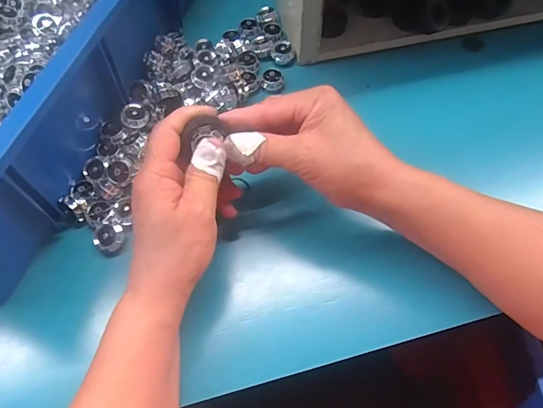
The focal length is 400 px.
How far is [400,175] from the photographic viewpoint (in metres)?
0.266

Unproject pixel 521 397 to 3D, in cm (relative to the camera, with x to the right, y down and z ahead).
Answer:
(30.4, 23.5, 49.9)

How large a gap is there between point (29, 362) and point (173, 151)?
0.199 m

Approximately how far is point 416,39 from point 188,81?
0.257m

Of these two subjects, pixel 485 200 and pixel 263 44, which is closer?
pixel 485 200

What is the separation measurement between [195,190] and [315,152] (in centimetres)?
8.3

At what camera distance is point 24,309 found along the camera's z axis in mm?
310

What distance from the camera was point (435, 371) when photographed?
59.1cm

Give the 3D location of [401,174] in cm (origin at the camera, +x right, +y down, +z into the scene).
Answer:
(8.5, -2.0, 26.7)

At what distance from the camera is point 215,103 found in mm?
381

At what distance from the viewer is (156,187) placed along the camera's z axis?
257 millimetres

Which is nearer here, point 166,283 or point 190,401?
point 166,283

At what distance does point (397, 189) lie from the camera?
26.6 centimetres

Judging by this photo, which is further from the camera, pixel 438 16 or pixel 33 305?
pixel 438 16

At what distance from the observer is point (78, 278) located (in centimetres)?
32.7

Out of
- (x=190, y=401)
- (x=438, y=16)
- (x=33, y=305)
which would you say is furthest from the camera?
(x=438, y=16)

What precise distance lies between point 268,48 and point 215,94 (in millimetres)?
98

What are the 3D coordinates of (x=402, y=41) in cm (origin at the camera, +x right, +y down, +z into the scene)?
(14.6, -18.1, 45.2)

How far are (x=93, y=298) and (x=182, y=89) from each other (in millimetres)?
215

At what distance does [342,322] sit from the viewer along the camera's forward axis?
0.307 m

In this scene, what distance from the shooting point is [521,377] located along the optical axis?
500 mm

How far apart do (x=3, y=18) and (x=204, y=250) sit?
37.3cm

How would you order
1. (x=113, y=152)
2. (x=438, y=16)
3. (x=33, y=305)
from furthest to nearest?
(x=438, y=16), (x=113, y=152), (x=33, y=305)
